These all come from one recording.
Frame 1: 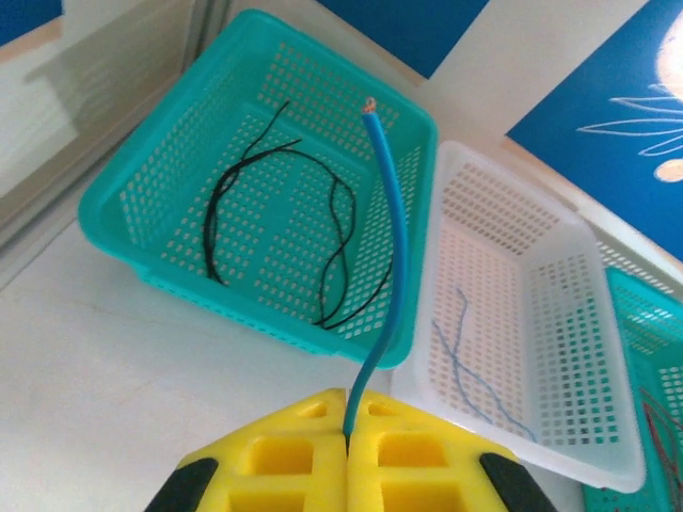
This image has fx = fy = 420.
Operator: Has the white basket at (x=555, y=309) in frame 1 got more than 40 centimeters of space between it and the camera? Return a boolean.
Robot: true
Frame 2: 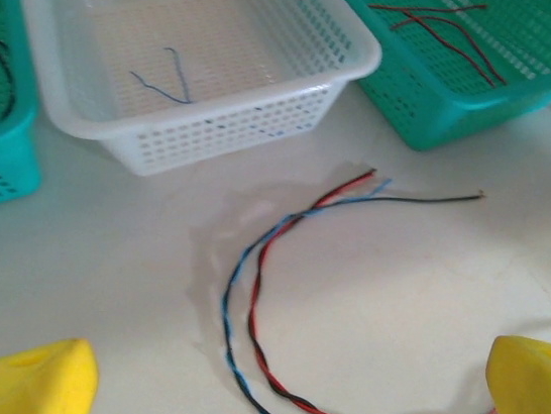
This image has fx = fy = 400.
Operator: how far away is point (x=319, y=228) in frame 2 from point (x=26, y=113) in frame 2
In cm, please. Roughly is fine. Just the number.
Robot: 24
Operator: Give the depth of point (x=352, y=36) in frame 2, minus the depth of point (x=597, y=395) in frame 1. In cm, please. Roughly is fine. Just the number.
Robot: -10
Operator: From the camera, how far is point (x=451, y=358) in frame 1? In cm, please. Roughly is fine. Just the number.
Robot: 48
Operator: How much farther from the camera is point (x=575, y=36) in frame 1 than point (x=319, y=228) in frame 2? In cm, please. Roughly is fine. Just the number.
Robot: 8
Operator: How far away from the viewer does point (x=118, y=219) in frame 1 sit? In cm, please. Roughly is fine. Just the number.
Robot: 31
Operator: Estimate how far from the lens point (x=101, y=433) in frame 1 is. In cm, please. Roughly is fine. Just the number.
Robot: 30
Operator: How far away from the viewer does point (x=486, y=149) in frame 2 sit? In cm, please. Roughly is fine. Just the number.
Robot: 42
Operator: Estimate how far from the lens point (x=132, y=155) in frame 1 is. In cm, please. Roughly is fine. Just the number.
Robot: 31
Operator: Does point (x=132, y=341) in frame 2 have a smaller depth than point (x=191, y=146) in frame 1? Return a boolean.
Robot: true
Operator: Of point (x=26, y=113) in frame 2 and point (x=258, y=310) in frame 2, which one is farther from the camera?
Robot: point (x=258, y=310) in frame 2
